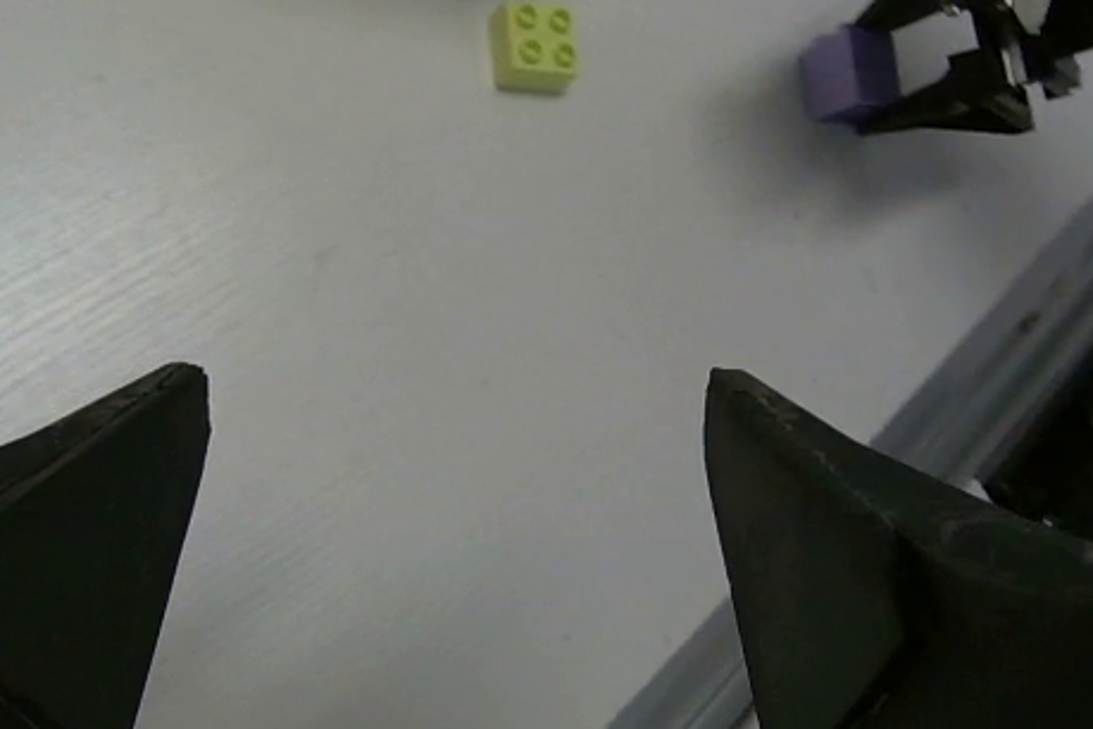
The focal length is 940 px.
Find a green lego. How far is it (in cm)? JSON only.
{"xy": [532, 34], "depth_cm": 39.2}
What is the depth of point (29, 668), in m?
0.093
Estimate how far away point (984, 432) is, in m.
0.471
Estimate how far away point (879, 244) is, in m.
0.472
